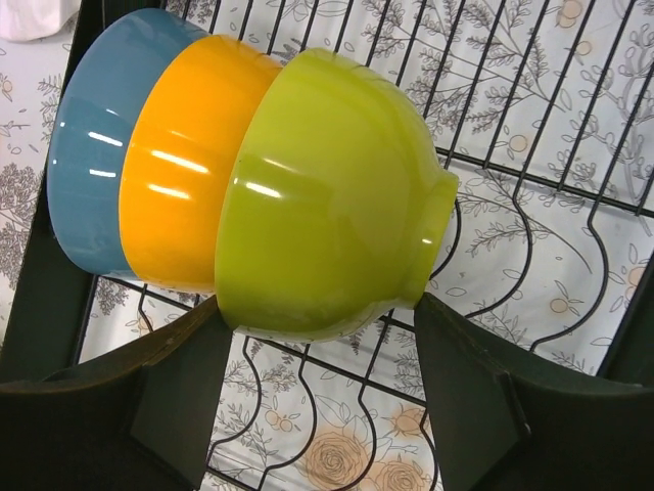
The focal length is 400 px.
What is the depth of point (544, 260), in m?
0.213
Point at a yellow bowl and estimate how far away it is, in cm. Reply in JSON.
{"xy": [200, 106], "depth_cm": 12.8}
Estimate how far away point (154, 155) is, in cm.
12.7
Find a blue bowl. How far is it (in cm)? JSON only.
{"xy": [121, 67], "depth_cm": 13.2}
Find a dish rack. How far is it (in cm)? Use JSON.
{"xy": [553, 199], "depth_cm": 21.0}
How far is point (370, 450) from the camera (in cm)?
24.3
